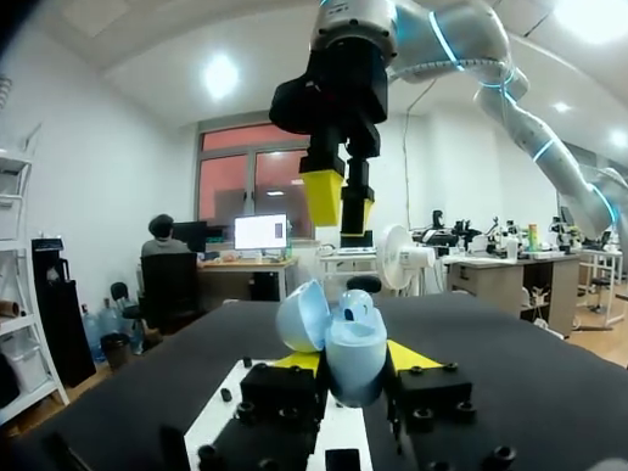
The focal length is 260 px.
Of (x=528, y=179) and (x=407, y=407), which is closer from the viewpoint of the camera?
(x=407, y=407)

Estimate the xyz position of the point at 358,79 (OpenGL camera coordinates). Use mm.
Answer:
(31, 129, -181)

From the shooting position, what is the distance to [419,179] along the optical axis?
266.0 centimetres

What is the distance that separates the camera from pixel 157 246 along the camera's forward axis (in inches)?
68.08

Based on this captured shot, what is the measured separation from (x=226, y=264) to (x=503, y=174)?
313.1 centimetres

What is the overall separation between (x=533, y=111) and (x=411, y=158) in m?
1.834

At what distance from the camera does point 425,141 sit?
2.670 metres

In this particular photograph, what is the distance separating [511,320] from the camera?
1.168 feet

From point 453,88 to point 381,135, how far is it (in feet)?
3.360

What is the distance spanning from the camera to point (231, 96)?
2475 millimetres

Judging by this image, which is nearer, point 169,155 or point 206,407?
point 206,407

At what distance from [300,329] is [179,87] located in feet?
9.592

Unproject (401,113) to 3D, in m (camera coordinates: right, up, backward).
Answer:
(1.005, 1.502, -2.741)

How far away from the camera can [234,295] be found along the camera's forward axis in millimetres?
2628

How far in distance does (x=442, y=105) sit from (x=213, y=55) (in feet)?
8.298

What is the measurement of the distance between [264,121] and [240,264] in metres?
1.899

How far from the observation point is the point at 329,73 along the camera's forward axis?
0.638 ft

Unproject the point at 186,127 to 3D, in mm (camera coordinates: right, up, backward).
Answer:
(-1833, 1504, -3056)

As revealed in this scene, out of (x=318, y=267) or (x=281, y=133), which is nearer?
(x=318, y=267)

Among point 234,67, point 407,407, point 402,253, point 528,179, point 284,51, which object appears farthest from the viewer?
point 528,179

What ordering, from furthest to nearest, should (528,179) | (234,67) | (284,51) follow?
(528,179)
(234,67)
(284,51)

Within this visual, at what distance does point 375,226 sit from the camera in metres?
2.725

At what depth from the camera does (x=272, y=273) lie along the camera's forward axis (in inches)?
85.98
